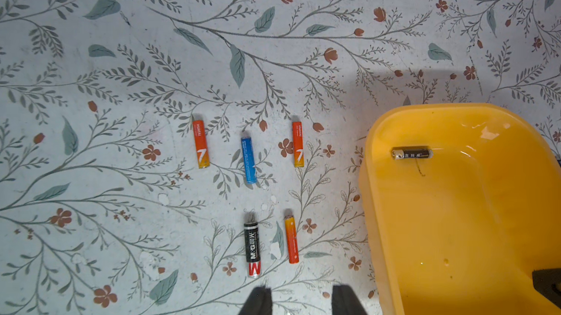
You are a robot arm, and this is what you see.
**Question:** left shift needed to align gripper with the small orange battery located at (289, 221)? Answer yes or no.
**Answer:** Yes

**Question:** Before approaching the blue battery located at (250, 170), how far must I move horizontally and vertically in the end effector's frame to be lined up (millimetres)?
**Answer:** 57 mm left, 30 mm down

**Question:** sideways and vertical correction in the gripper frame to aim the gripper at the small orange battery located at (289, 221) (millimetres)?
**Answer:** 19 mm left, 74 mm down

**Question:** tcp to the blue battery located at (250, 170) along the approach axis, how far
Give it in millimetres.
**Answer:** ~146 mm

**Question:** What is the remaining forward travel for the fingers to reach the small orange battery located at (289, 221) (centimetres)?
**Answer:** ~13.0 cm

